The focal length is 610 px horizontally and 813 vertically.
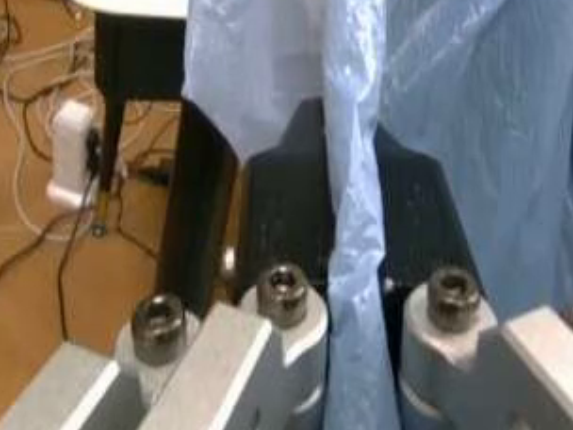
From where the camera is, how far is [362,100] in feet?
0.339

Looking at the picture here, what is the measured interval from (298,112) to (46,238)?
4.035 feet

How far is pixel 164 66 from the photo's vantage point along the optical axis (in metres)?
0.310

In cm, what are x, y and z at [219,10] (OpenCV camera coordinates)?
(-1.6, -3.7, 14.4)

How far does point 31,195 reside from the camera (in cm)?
131.7

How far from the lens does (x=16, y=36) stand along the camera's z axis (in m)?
1.692

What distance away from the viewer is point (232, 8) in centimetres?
14.2

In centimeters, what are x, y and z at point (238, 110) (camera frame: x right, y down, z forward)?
(-1.1, -1.9, 14.5)

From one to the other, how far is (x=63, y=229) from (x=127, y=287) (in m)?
0.185

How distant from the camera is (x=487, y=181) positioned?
159 millimetres

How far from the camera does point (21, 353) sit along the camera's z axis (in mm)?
1074

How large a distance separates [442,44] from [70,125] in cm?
121.7

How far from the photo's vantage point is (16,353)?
42.23 inches

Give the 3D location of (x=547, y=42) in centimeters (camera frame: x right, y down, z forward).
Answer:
(6.3, -3.1, 14.4)

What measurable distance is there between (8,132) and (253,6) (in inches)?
56.90

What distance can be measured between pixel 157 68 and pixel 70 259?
39.23 inches

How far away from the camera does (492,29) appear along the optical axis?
5.51 inches
